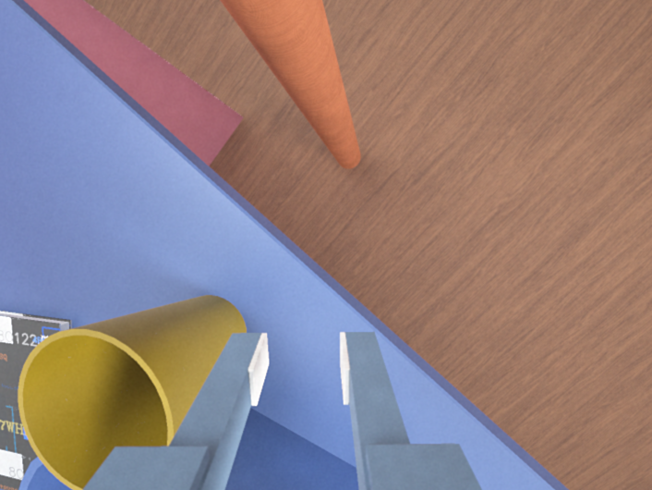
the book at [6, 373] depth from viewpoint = 27.3 cm.
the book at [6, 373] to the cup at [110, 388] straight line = 19.0 cm.
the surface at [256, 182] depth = 116.5 cm.
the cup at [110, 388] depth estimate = 18.5 cm.
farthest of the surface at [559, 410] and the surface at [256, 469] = The surface at [559, 410].
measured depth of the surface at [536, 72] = 96.3 cm.
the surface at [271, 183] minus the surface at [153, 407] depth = 96.0 cm.
